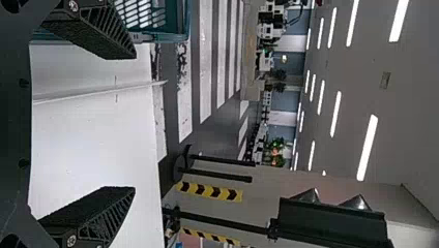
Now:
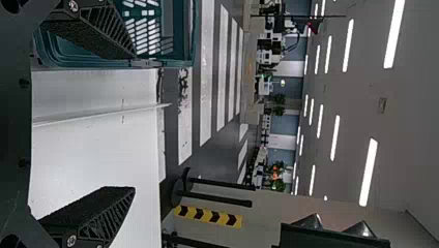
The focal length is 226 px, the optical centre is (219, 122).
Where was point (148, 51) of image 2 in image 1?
[139, 24]
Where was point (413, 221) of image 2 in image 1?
[408, 194]
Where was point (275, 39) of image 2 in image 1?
[277, 12]
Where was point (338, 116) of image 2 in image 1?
[339, 92]
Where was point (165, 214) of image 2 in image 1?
[167, 190]
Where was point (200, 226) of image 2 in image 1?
[201, 201]
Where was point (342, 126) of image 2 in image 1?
[343, 102]
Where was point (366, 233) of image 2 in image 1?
[361, 206]
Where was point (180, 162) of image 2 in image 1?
[181, 140]
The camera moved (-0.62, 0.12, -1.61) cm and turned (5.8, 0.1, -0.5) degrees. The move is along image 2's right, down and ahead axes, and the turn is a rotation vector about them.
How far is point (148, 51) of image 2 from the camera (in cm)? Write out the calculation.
In image 1: (139, 24)
Lens distortion: small
With the camera's turn undone = (139, 24) rotated by (-5.8, -0.1, 0.5) degrees = (142, 49)
Parallax in x = 142 − 148 = -6 px, too small to triangulate
Depth ≈ 43.7 cm
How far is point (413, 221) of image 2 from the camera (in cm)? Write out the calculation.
In image 1: (408, 194)
Lens distortion: small
With the camera's turn undone = (408, 194) rotated by (-5.8, -0.1, 0.5) degrees = (414, 222)
Parallax in x = 414 − 413 = 1 px, too small to triangulate
Depth ≈ 249.3 cm
